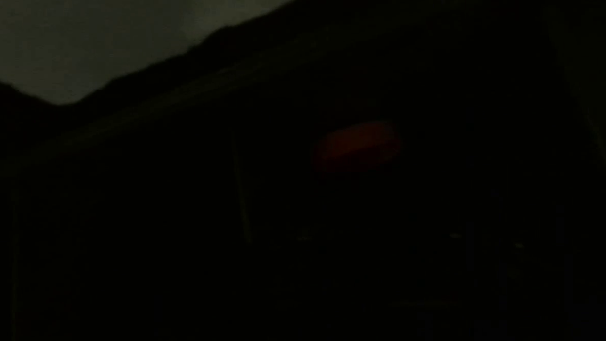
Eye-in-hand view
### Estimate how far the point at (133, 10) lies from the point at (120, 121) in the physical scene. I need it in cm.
6.7 cm

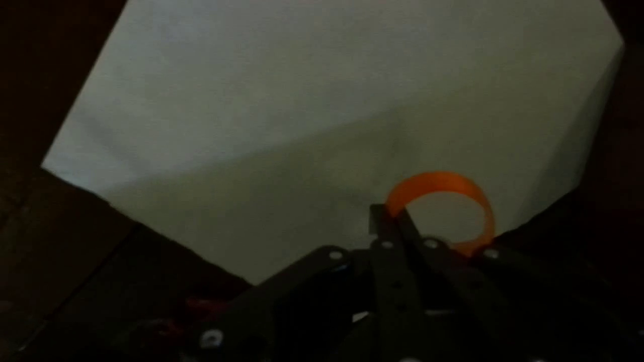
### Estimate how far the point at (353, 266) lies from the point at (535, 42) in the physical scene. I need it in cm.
17.3 cm

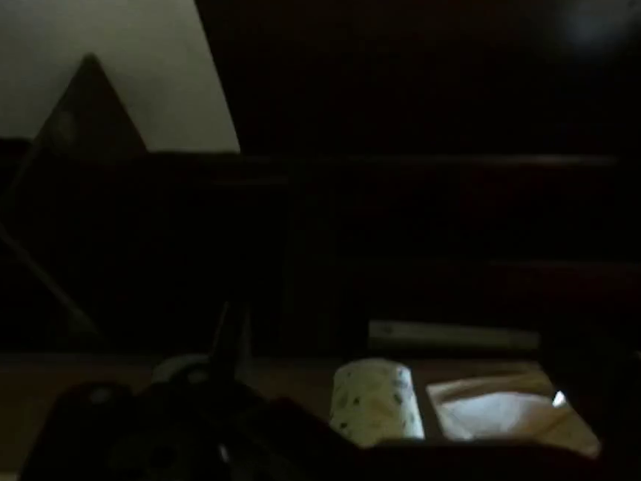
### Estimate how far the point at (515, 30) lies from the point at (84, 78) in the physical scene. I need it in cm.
38.3 cm

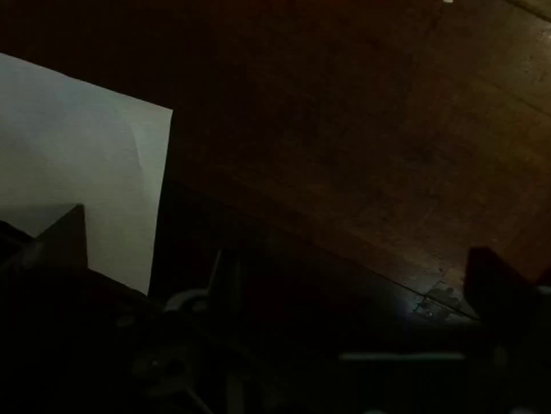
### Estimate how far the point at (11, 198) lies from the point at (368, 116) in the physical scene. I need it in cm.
52.4 cm

